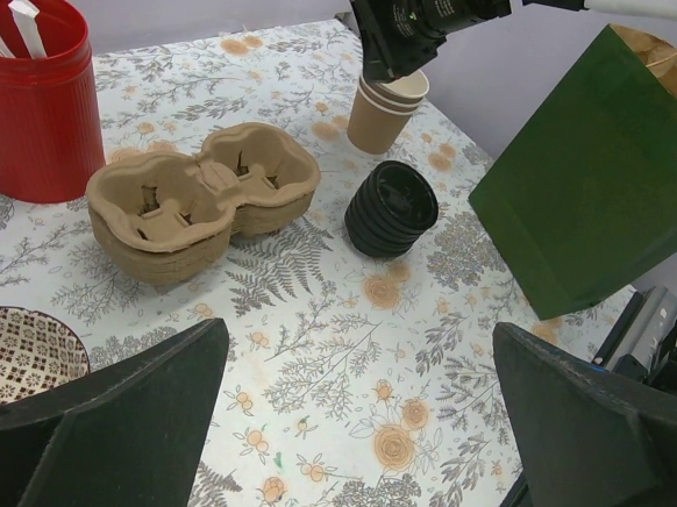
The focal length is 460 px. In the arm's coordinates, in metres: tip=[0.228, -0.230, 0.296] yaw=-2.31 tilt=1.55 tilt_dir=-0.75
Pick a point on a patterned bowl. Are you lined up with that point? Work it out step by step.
Patterned bowl: at (42, 354)
Spot straight below the gripper: (235, 506)
Offset right in the image ≈ -0.162 m
Offset up in the image ≈ 0.086 m
Image right, in the arm's axes = (cos(yaw), sin(yaw)) = (cos(-2.31), sin(-2.31)) = (-0.674, -0.739)
Image up, in the arm's axes = (-sin(yaw), cos(yaw)) = (0.739, -0.674)
Move = offset right × image right + offset up × image up = -0.162 × (-0.674, -0.739) + 0.086 × (0.739, -0.674) = (0.173, 0.062) m
New position = tip + move = (0.228, -0.230) + (0.173, 0.062) = (0.401, -0.168) m
Length of the move = √(0.173² + 0.062²) = 0.184 m
Lined up (within 0.02 m)? 0.184 ≥ 0.02, so no
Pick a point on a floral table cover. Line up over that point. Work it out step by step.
Floral table cover: at (361, 434)
Spot straight below the gripper: (235, 506)
Offset right in the image ≈ 0.103 m
Offset up in the image ≈ 0.068 m
Image right, in the arm's axes = (cos(yaw), sin(yaw)) = (cos(-2.31), sin(-2.31)) = (-0.674, -0.739)
Image up, in the arm's axes = (-sin(yaw), cos(yaw)) = (0.739, -0.674)
Move = offset right × image right + offset up × image up = 0.103 × (-0.674, -0.739) + 0.068 × (0.739, -0.674) = (-0.019, -0.122) m
New position = tip + move = (0.228, -0.230) + (-0.019, -0.122) = (0.209, -0.352) m
Length of the move = √((-0.019)² + (-0.122)²) = 0.123 m
Lined up before moving (within 0.02 m)? 0.123 ≥ 0.02, so no
